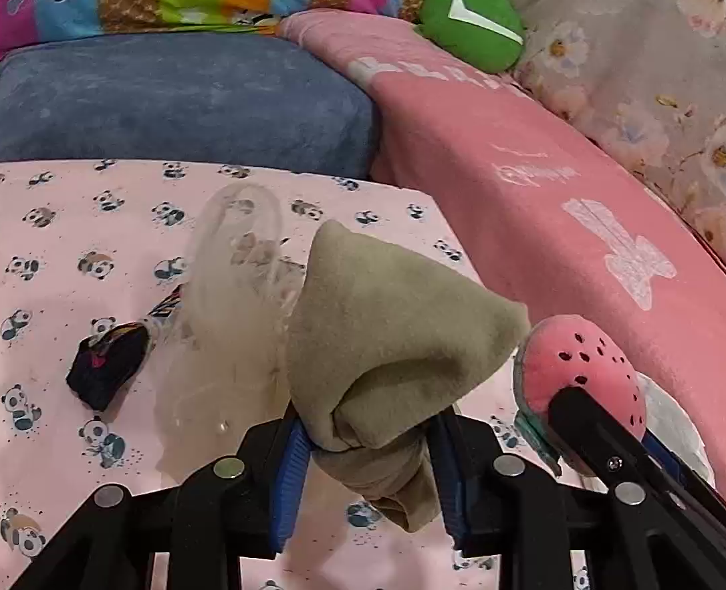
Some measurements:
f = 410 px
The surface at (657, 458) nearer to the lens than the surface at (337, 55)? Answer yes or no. Yes
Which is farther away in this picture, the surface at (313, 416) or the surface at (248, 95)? The surface at (248, 95)
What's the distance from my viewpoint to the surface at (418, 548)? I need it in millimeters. 244 mm
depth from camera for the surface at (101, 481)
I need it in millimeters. 202 mm
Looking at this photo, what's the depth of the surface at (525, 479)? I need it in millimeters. 73 mm
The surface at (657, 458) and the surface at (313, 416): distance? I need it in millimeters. 158 mm
